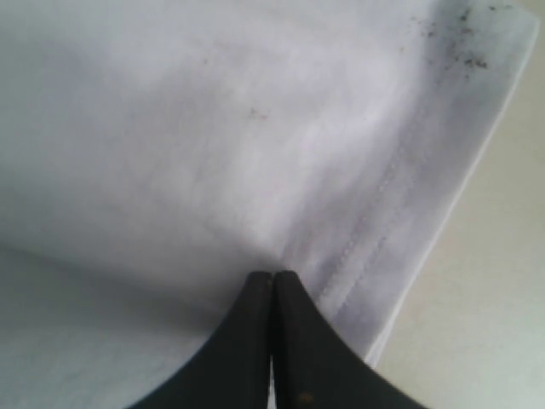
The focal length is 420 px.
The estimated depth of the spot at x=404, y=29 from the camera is 0.136 m.
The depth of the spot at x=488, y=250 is 0.138 m.
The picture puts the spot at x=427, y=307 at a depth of 0.136 m.
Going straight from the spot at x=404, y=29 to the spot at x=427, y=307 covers 0.089 m.
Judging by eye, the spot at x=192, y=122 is 0.123 m from the camera.
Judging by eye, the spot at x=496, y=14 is 0.139 m from the camera.
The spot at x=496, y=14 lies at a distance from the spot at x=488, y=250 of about 0.077 m.
